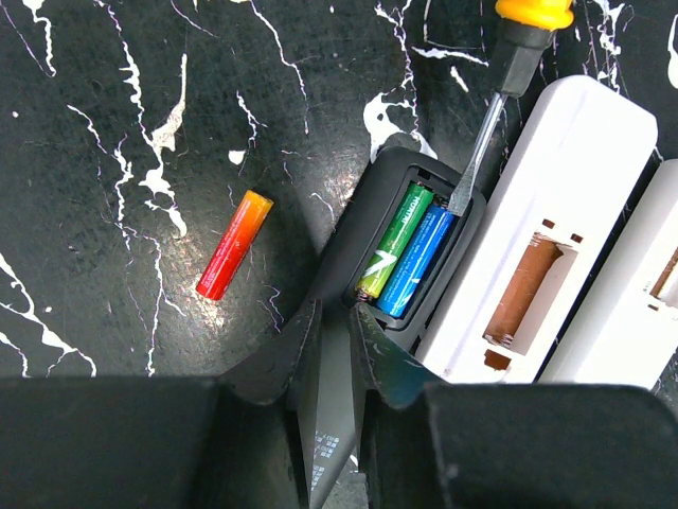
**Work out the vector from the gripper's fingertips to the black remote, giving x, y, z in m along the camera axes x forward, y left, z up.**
(-0.003, -0.011, 0.022)

